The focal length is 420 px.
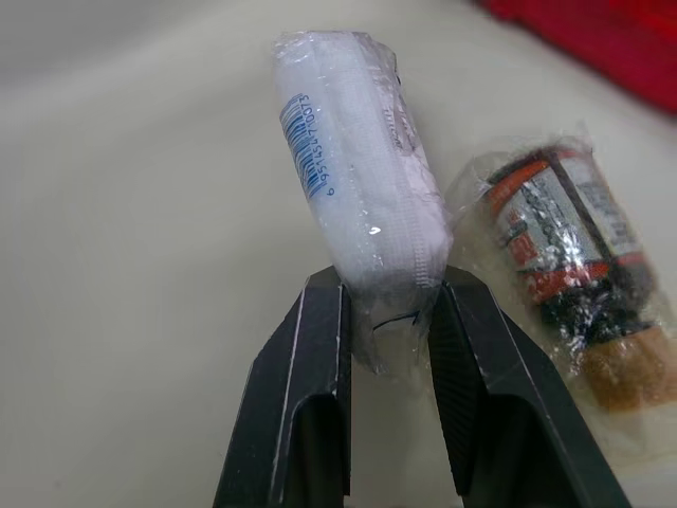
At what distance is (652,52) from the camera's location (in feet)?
0.411

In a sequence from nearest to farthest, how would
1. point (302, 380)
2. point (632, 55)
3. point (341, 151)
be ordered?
point (302, 380) → point (341, 151) → point (632, 55)

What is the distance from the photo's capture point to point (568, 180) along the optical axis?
0.331ft

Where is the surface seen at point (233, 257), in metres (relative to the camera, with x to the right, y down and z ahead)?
(-0.028, 0.001, 0.107)

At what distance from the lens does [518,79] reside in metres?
0.132

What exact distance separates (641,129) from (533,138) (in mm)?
34

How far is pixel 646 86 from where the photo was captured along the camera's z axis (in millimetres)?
125

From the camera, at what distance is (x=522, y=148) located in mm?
120

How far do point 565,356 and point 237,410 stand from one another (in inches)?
2.87

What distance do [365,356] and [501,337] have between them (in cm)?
2.9

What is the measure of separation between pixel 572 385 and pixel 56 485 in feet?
0.380

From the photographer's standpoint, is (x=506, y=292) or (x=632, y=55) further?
(x=632, y=55)

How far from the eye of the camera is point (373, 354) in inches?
3.33

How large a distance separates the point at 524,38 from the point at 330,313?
0.420 feet

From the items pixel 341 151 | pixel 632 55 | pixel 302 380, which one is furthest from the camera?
pixel 632 55

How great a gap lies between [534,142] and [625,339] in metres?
0.061

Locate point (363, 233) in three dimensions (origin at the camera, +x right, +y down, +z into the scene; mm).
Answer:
(4, -4, 76)

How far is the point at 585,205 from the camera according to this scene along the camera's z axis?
9.9 centimetres

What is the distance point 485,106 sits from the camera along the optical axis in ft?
0.417

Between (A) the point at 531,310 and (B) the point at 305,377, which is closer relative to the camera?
(B) the point at 305,377

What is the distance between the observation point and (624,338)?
8.9cm

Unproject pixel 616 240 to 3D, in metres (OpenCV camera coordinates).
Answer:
(0.065, -0.003, 0.097)
